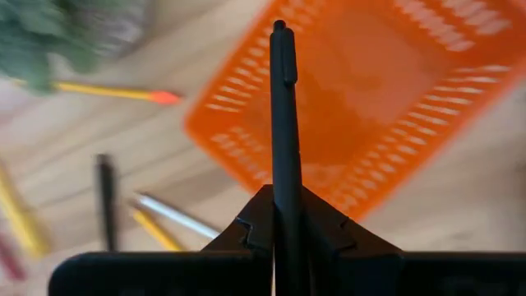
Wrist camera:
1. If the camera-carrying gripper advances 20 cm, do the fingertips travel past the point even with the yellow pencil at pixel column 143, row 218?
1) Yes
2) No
1
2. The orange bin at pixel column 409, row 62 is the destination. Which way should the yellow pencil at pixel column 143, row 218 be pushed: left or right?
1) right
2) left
1
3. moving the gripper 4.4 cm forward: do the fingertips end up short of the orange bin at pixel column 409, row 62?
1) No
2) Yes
2
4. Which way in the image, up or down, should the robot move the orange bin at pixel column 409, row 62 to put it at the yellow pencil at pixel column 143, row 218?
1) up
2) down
2
